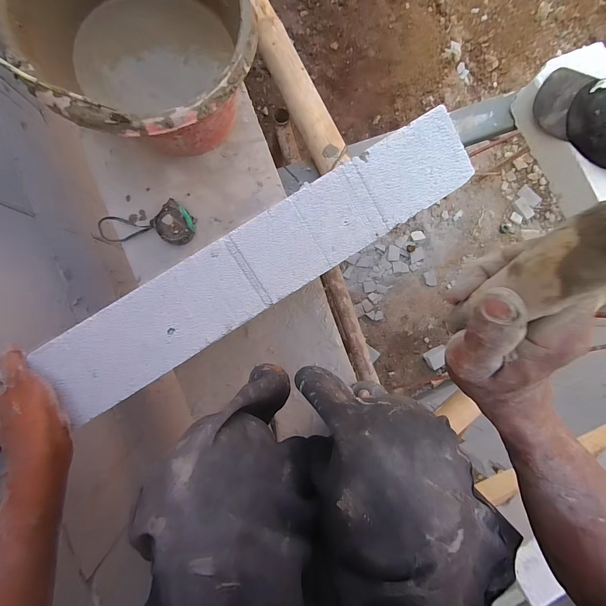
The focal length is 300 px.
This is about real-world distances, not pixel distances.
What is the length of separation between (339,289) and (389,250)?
2.02m

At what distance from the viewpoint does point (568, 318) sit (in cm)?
14.5

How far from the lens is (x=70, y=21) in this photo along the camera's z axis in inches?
16.47

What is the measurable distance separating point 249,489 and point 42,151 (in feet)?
2.98

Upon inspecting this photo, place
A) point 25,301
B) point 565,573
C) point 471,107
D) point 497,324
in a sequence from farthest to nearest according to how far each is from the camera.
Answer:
point 471,107, point 25,301, point 565,573, point 497,324

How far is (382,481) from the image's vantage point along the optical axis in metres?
0.20

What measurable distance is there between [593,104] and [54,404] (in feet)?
3.43

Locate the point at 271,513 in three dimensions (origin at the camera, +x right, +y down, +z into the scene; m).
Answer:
(-0.021, 0.139, 0.207)

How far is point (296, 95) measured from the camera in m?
0.67

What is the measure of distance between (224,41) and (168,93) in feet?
0.38

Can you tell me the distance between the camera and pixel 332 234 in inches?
14.39

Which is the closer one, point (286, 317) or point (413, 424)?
point (413, 424)

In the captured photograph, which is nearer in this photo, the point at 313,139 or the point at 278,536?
the point at 278,536

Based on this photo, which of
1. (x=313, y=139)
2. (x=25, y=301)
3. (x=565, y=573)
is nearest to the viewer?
(x=565, y=573)

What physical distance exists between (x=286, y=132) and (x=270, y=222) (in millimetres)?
533

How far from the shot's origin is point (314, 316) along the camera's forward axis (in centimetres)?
57.3

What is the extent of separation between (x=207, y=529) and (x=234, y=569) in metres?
0.03

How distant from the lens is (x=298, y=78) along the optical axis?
2.197 feet

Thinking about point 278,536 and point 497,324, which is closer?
point 497,324

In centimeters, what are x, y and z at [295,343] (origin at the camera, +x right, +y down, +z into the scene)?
(-1.2, 7.5, 57.7)

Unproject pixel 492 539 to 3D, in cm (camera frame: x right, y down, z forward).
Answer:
(15.1, 18.7, 24.2)

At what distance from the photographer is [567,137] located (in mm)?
653

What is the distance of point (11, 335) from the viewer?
48.0 cm
